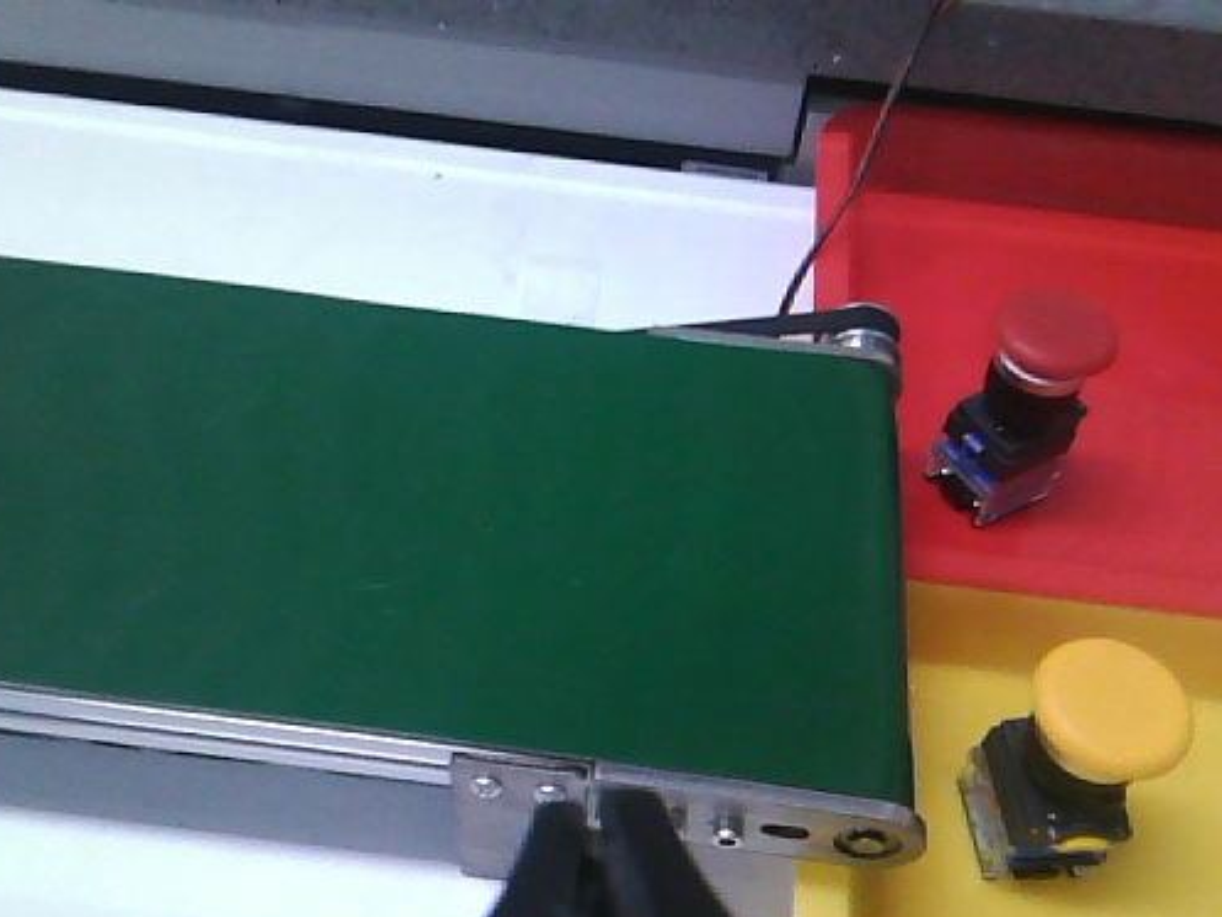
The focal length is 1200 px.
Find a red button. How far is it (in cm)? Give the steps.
Location: (1056, 333)
Edge pixels: (1001, 334), (1117, 334)
Apparent size = 1117 - 1001 = 116 px
Actual size ~ 3.4 cm
Distance from the camera = focal length * actual size / apparent size = 1200 * 3.4 / 116 = 35.2 cm
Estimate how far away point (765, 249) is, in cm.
50.4
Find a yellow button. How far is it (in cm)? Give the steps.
Location: (1112, 711)
Edge pixels: (1033, 711), (1191, 711)
Apparent size = 1191 - 1033 = 158 px
Actual size ~ 3.7 cm
Distance from the camera = focal length * actual size / apparent size = 1200 * 3.7 / 158 = 28.1 cm
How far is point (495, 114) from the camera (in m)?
0.535
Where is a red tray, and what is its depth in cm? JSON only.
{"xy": [1215, 492], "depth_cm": 43.0}
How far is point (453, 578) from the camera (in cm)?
31.4
